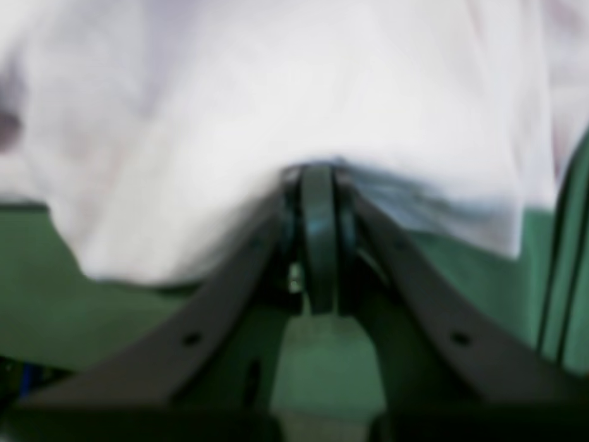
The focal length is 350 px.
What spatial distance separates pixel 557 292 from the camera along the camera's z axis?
4.59 inches

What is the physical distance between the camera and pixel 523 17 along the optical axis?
0.10 meters

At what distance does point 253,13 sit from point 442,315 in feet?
0.40

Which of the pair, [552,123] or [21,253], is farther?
[21,253]

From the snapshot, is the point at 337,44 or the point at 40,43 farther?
the point at 40,43

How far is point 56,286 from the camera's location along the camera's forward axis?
0.23 metres

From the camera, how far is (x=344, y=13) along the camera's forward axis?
11.7 centimetres

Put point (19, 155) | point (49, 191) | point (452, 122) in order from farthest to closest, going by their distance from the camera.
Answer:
point (19, 155), point (49, 191), point (452, 122)

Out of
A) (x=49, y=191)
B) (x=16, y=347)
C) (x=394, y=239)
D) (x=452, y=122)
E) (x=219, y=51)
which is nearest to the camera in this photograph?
(x=394, y=239)

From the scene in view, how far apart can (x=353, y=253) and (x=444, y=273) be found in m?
0.06

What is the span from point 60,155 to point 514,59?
0.19 metres

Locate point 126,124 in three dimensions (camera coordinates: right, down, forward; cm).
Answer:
(-7.0, -4.1, 15.4)

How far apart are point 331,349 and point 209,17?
147 millimetres

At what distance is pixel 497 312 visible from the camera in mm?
127

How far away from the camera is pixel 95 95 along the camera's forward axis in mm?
155

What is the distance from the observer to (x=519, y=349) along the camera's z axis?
53mm

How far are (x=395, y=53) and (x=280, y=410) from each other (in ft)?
0.56

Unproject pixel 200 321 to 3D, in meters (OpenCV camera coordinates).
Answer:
(-0.017, 0.019, 0.066)

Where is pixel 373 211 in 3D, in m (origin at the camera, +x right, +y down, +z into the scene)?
(0.023, -0.003, 0.096)

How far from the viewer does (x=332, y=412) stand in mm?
167

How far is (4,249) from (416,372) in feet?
0.89

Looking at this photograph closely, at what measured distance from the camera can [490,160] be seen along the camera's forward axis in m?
0.10

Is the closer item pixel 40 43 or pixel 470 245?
pixel 470 245
